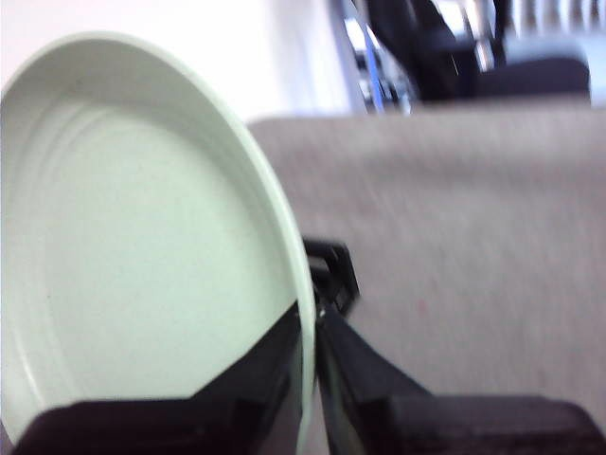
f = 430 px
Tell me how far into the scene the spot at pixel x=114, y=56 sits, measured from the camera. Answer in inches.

5.9 in

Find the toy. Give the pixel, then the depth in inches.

Not visible

